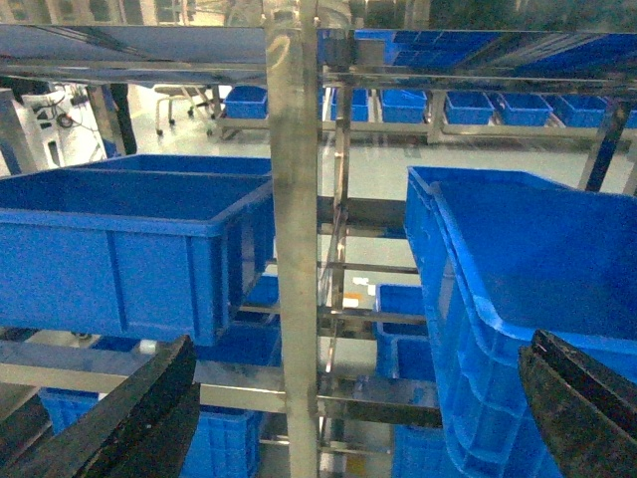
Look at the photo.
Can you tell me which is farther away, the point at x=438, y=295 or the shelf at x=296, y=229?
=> point at x=438, y=295
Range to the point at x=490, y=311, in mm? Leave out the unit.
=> 309
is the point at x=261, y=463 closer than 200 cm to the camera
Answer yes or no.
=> yes
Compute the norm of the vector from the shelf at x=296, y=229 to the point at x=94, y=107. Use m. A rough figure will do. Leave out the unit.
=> 1.00
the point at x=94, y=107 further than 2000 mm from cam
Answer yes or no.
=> no
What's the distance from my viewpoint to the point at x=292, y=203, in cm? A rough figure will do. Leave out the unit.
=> 34
